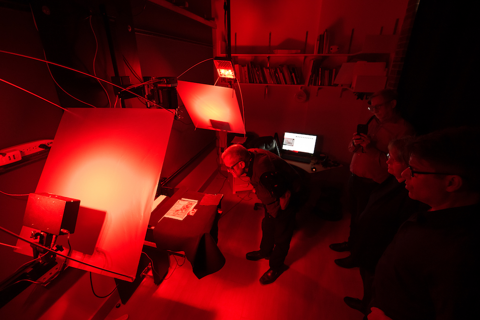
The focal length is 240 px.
What's the spatial distance between the laptop at <298, 147> and the man's eyeglasses at <425, 173>?
[A] 5.8 m
[B] 1.6 m
[C] 3.1 m
[B]
Measure the width of the laptop from the image.
[A] 0.7 m
[B] 1.5 m
[C] 0.3 m
[D] 3.1 m
[C]
Camera distance of the man's eyeglasses at <425, 173>?
[A] 0.8 m
[B] 0.5 m
[A]
